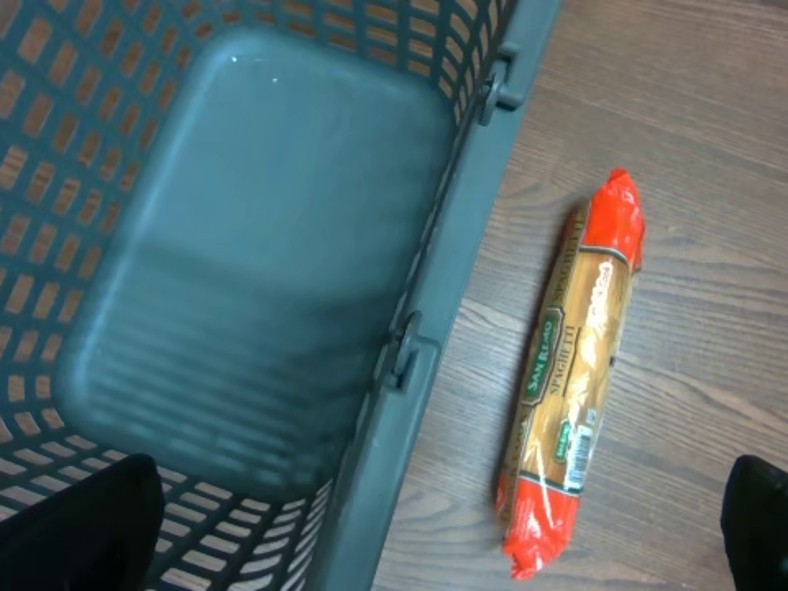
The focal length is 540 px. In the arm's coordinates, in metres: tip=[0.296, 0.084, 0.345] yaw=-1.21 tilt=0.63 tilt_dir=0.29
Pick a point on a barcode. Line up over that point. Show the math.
Barcode: at (580, 453)
Where the gripper would land: (410, 410)
Gap right in the picture ≈ 0.123 m
Gap up in the picture ≈ -0.029 m
Picture right, in the arm's axes = (cos(yaw), sin(yaw)) = (cos(-1.21), sin(-1.21)) = (0.353, -0.936)
Picture up, in the arm's axes = (-sin(yaw), cos(yaw)) = (0.936, 0.353)
Move = gap right × picture right + gap up × picture up = 0.123 × (0.353, -0.936) + (-0.029) × (0.936, 0.353) = (0.016, -0.125) m
New position = tip + move = (0.296, 0.084) + (0.016, -0.125) = (0.312, -0.041) m
Distance to move = √(0.016² + (-0.125)²) = 0.126 m
Lined up already (within 0.02 m)? 0.126 ≥ 0.02, so no
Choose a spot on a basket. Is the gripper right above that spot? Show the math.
Basket: at (207, 169)
Where the gripper would land: (410, 410)
Gap right in the picture ≈ -0.172 m
Gap up in the picture ≈ 0.193 m
Picture right, in the arm's axes = (cos(yaw), sin(yaw)) = (cos(-1.21), sin(-1.21)) = (0.353, -0.936)
Picture up, in the arm's axes = (-sin(yaw), cos(yaw)) = (0.936, 0.353)
Move = gap right × picture right + gap up × picture up = -0.172 × (0.353, -0.936) + 0.193 × (0.936, 0.353) = (0.120, 0.229) m
New position = tip + move = (0.296, 0.084) + (0.120, 0.229) = (0.416, 0.313) m
Distance to move = √(0.120² + 0.229²) = 0.259 m
Lined up (within 0.02 m)? 0.259 ≥ 0.02, so no
